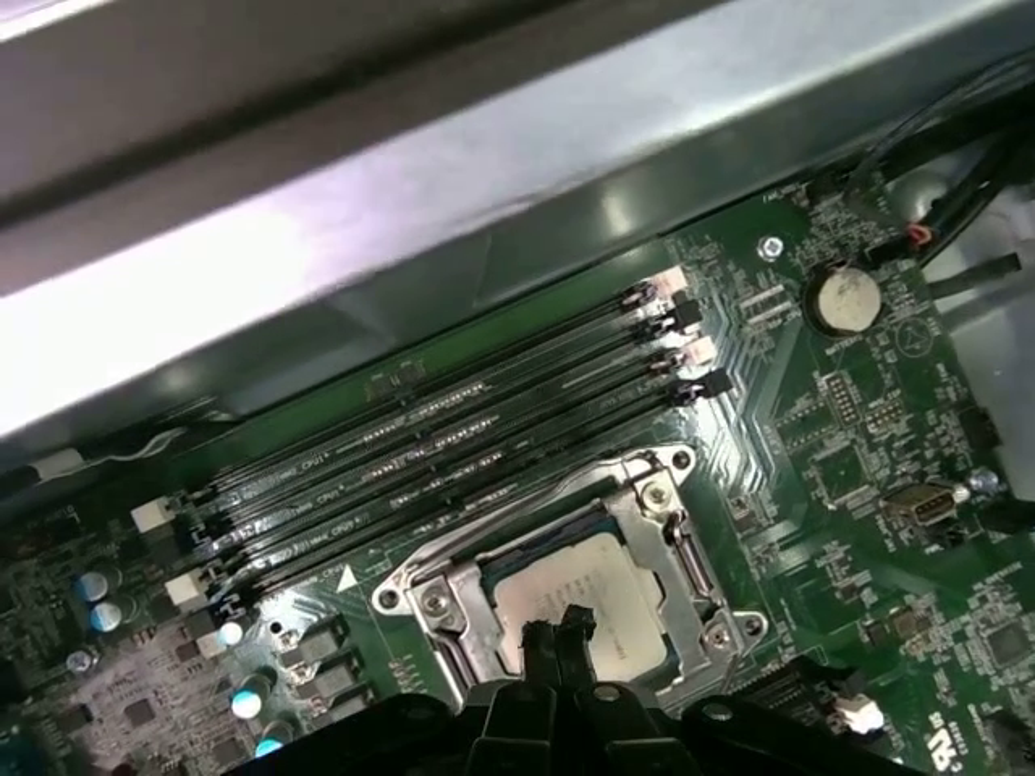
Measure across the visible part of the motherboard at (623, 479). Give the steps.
Physical size ≈ 26.9 cm
Edge pixels: (106, 480), (1002, 479)
Size in pixels = √((1002 − 106)² + (480 − 479)²) = 896 px
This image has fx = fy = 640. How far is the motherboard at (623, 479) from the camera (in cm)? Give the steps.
Depth = focal length × physical size ÷ size in pixels = 640 × 26.9 ÷ 896 = 19.2 cm
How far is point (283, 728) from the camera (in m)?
0.18
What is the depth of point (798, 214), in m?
0.20
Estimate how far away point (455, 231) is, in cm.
3.7
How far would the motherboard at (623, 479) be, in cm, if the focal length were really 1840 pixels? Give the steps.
Depth = focal length × physical size ÷ size in pixels = 1840 × 26.9 ÷ 896 = 55.2 cm
